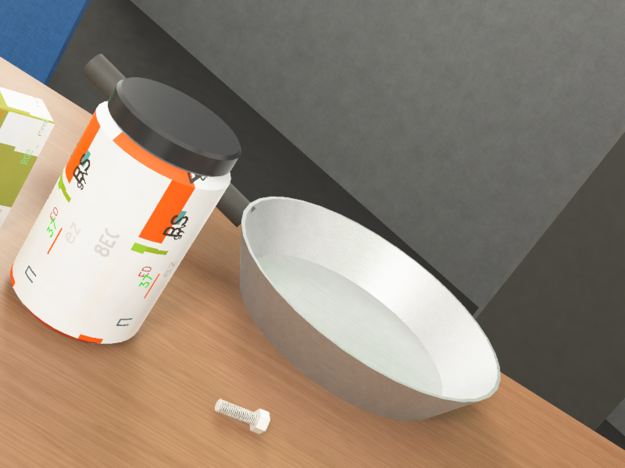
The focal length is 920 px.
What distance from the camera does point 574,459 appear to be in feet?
2.584

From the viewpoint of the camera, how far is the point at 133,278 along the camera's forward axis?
20.36 inches

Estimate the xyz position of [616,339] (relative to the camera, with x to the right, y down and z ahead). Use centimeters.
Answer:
(77.2, 26.9, 234.4)

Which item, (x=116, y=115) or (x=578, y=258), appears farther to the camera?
(x=578, y=258)

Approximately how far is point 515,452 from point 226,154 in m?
0.379

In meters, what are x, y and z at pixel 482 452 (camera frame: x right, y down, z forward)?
(0.130, 0.167, 0.705)

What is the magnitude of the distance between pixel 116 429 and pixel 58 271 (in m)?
0.094

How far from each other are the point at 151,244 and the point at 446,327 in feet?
1.190

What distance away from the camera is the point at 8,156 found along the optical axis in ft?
1.815

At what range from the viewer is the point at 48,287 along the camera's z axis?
51.8cm

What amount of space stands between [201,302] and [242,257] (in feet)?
0.159

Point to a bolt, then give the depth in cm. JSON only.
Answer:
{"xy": [245, 415], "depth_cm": 55.5}

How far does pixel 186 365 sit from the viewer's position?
1.899ft

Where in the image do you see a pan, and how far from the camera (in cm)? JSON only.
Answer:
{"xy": [351, 305], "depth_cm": 78.1}

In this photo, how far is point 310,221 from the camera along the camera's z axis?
2.638 feet

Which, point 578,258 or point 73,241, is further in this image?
point 578,258

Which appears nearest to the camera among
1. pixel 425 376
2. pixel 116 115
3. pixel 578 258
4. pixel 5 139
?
pixel 116 115

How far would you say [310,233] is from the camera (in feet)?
2.644

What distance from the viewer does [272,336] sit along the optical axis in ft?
2.152

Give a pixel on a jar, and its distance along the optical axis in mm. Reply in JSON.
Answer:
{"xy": [124, 212], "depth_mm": 495}
